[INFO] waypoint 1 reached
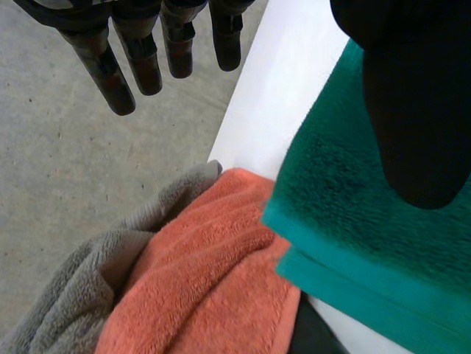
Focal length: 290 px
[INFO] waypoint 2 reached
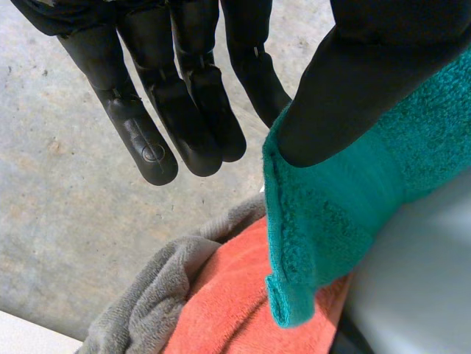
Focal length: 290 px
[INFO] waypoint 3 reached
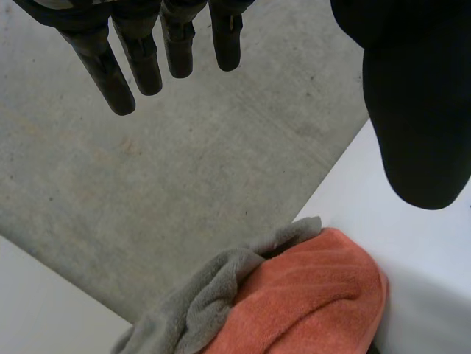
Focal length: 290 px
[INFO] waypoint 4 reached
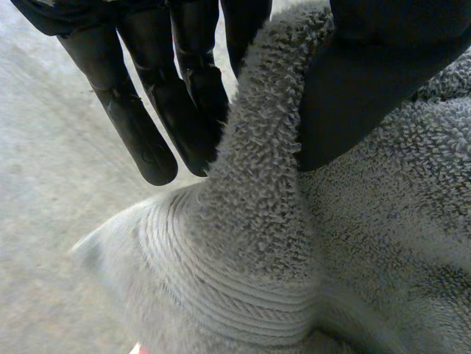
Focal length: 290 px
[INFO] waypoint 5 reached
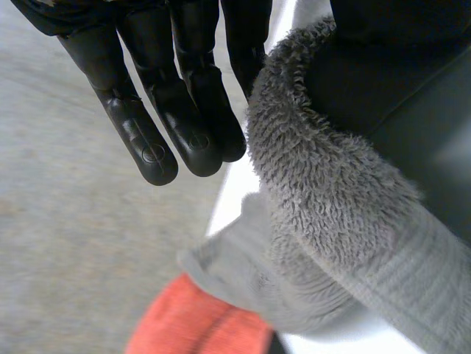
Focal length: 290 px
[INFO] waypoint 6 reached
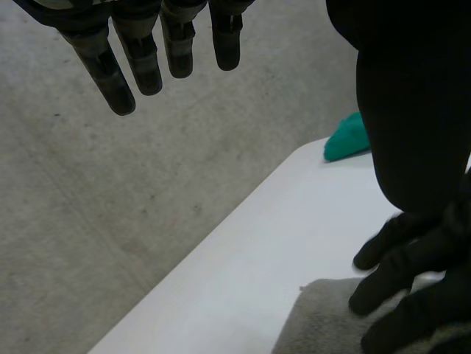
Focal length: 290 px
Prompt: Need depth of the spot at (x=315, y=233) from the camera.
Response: 466 mm

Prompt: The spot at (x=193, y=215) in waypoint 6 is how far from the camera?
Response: 745 mm

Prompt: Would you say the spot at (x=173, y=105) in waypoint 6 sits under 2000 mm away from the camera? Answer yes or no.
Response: yes

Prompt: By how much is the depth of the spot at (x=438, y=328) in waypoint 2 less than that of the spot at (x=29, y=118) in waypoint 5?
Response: 407 mm

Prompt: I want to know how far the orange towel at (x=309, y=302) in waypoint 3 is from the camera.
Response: 295 mm

